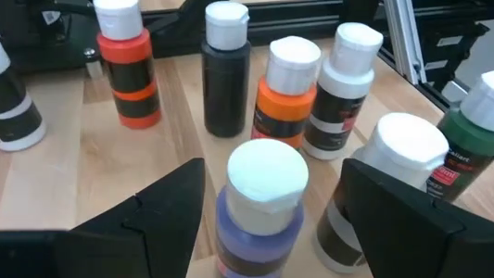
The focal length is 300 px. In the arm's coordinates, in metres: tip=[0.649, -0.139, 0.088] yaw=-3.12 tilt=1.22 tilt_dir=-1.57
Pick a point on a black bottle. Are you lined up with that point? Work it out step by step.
Black bottle: at (227, 69)
Going straight down, the gripper lands at: (279, 170)
Gap right in the image ≈ -0.026 m
Gap up in the image ≈ 0.101 m
Image right, in the arm's axes = (cos(yaw), sin(yaw)) = (cos(-3.12), sin(-3.12)) = (-1.000, -0.022)
Image up, in the arm's axes = (-sin(yaw), cos(yaw)) = (0.022, -1.000)
Move = gap right × image right + gap up × image up = -0.026 × (-1.000, -0.022) + 0.101 × (0.022, -1.000) = (0.028, -0.100) m
New position = tip + move = (0.649, -0.139) + (0.028, -0.100) = (0.677, -0.239) m
Length of the move = √(0.028² + (-0.100)²) = 0.104 m
Lined up (within 0.02 m)? 0.104 ≥ 0.02, so no
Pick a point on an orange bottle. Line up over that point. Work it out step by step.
Orange bottle: at (288, 88)
Going straight down, the gripper lands at: (279, 170)
Gap right in the image ≈ 0.009 m
Gap up in the image ≈ 0.061 m
Image right, in the arm's axes = (cos(yaw), sin(yaw)) = (cos(-3.12), sin(-3.12)) = (-1.000, -0.022)
Image up, in the arm's axes = (-sin(yaw), cos(yaw)) = (0.022, -1.000)
Move = gap right × image right + gap up × image up = 0.009 × (-1.000, -0.022) + 0.061 × (0.022, -1.000) = (-0.008, -0.061) m
New position = tip + move = (0.649, -0.139) + (-0.008, -0.061) = (0.641, -0.200) m
Length of the move = √((-0.008)² + (-0.061)²) = 0.062 m
Already lined up (within 0.02 m)? 0.062 ≥ 0.02, so no
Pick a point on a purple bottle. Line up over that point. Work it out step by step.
Purple bottle: at (261, 191)
Going straight down, the gripper lands at: (279, 170)
Gap right in the image ≈ -0.007 m
Gap up in the image ≈ -0.015 m
Image right, in the arm's axes = (cos(yaw), sin(yaw)) = (cos(-3.12), sin(-3.12)) = (-1.000, -0.022)
Image up, in the arm's axes = (-sin(yaw), cos(yaw)) = (0.022, -1.000)
Move = gap right × image right + gap up × image up = -0.007 × (-1.000, -0.022) + (-0.015) × (0.022, -1.000) = (0.007, 0.015) m
New position = tip + move = (0.649, -0.139) + (0.007, 0.015) = (0.656, -0.124) m
Length of the move = √(0.007² + 0.015²) = 0.017 m
Already lined up (within 0.02 m)? 0.017 < 0.02, so yes
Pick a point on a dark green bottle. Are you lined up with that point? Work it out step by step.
Dark green bottle: at (485, 130)
Going straight down, the gripper lands at: (279, 170)
Gap right in the image ≈ 0.113 m
Gap up in the image ≈ 0.044 m
Image right, in the arm's axes = (cos(yaw), sin(yaw)) = (cos(-3.12), sin(-3.12)) = (-1.000, -0.022)
Image up, in the arm's axes = (-sin(yaw), cos(yaw)) = (0.022, -1.000)
Move = gap right × image right + gap up × image up = 0.113 × (-1.000, -0.022) + 0.044 × (0.022, -1.000) = (-0.112, -0.046) m
New position = tip + move = (0.649, -0.139) + (-0.112, -0.046) = (0.537, -0.185) m
Length of the move = √((-0.112)² + (-0.046)²) = 0.121 m
Lined up (within 0.02 m)? 0.121 ≥ 0.02, so no
